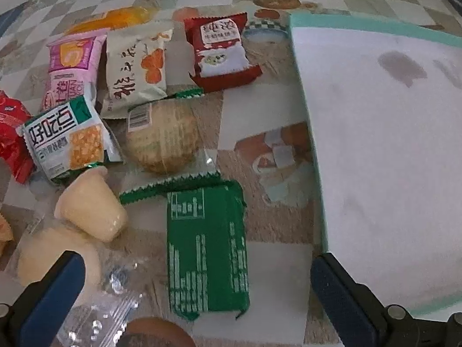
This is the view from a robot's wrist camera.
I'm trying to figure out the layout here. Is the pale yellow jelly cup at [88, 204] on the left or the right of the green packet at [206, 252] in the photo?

Left

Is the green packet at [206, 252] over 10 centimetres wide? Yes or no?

No

